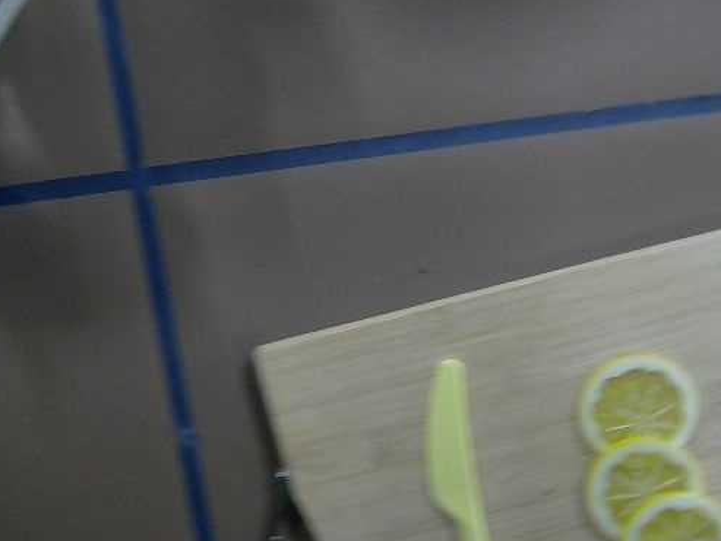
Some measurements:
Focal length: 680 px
> What's the spatial distance between the surface at (663, 440) and the surface at (467, 247)? Answer in meters.
0.138 m.
> depth from camera for the surface at (212, 353)
Answer in meters.
0.347 m.
> The surface at (321, 478) is how far from the surface at (692, 481)? Answer in meters.
0.186 m.
> How far is the surface at (2, 388) to the surface at (212, 353)? Answer in meters.
0.108 m.
> What distance separates the surface at (321, 478) from the camera? Answer in meters.
0.333 m.
